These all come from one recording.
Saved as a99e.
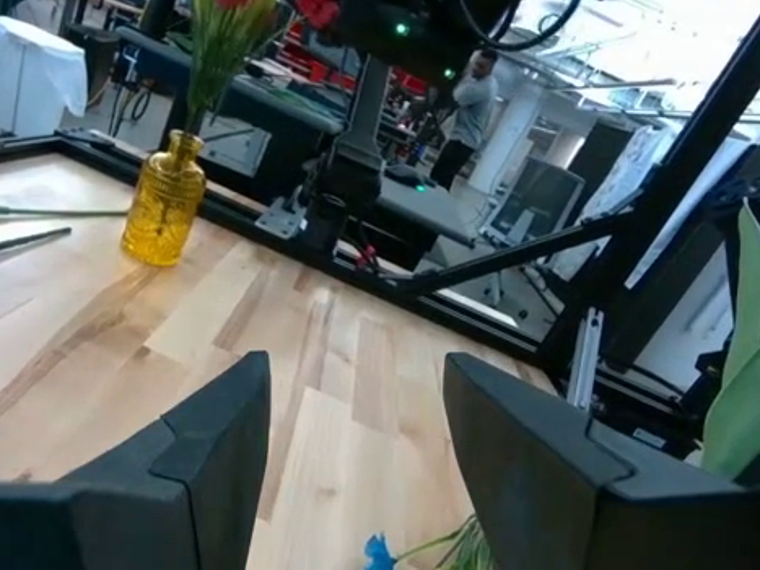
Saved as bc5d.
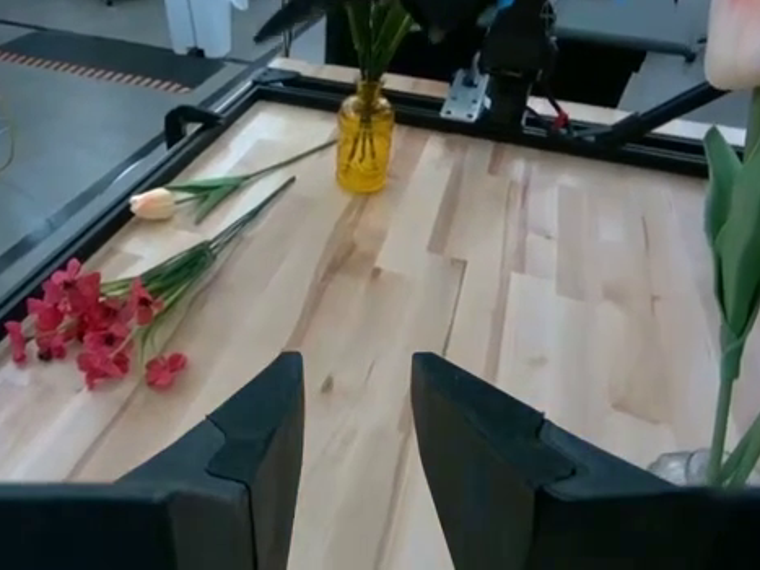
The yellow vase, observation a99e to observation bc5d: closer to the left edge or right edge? right edge
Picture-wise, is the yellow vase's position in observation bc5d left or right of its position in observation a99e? right
